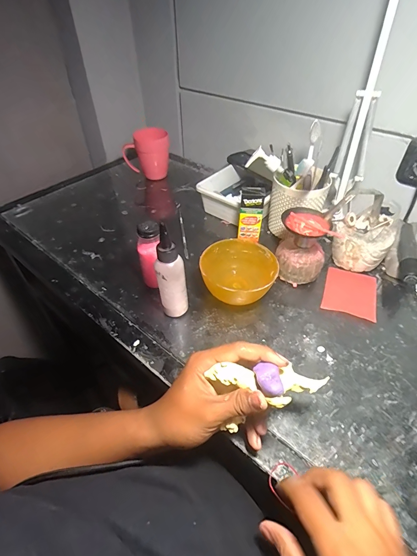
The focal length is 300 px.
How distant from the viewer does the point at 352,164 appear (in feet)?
1.656

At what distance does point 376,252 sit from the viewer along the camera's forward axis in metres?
0.462

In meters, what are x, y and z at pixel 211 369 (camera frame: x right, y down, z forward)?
(0.003, 0.090, 0.297)

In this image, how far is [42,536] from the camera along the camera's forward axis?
211 mm

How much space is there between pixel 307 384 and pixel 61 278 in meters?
0.410

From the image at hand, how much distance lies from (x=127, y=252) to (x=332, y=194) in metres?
0.383

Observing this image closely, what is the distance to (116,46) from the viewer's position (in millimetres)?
695

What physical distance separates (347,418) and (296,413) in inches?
2.24

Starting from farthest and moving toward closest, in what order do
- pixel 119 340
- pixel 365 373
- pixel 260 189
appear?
pixel 260 189
pixel 119 340
pixel 365 373

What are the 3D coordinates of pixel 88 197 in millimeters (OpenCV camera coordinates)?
(-263, -177, 661)

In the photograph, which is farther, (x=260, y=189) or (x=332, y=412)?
(x=260, y=189)

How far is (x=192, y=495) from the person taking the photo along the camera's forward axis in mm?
307

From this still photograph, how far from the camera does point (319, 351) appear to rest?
40.1 centimetres

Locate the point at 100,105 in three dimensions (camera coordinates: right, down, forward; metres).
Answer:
(-0.253, -0.403, 0.704)

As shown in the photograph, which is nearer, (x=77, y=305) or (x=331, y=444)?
(x=331, y=444)

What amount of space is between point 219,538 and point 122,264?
0.389 metres

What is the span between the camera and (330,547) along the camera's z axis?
0.212 m

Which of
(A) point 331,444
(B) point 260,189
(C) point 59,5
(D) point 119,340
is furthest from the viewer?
(C) point 59,5

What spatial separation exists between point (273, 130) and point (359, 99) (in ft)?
0.805

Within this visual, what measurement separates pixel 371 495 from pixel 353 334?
0.212 metres

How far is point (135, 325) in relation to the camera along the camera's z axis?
43.4cm

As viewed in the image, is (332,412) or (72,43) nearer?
(332,412)

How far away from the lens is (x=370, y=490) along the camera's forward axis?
252 millimetres
